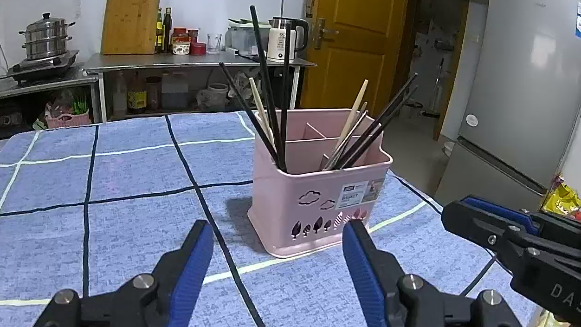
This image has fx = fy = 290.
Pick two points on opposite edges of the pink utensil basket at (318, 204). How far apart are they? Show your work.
Physical size ~ 17.7 cm
Edges: (315, 249), (327, 109)
Size in the image = sqrt((327 - 315)**2 + (249 - 109)**2) = 141 px
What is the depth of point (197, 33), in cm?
157.2
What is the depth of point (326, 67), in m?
1.68
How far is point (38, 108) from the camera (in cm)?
103.0
